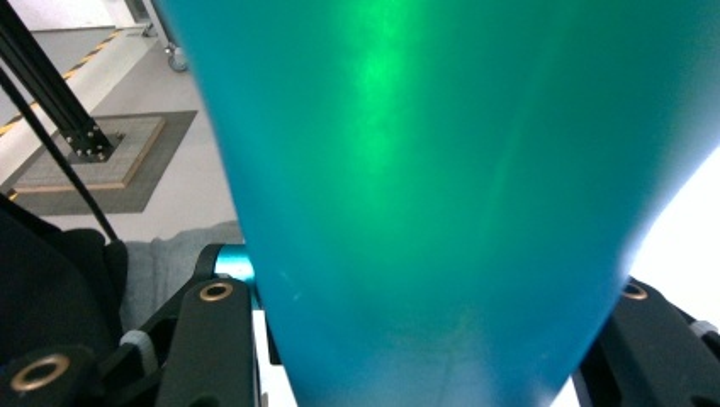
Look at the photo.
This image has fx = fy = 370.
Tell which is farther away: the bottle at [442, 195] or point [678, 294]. That's point [678, 294].
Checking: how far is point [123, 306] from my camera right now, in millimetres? I'd say 306 mm.
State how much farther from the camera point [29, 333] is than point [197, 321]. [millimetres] Close to 155 mm.
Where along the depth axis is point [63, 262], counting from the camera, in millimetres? Roughly 252 mm.
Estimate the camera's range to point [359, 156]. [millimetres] It's roughly 42 mm from the lens.
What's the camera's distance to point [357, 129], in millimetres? It's 41 mm away.
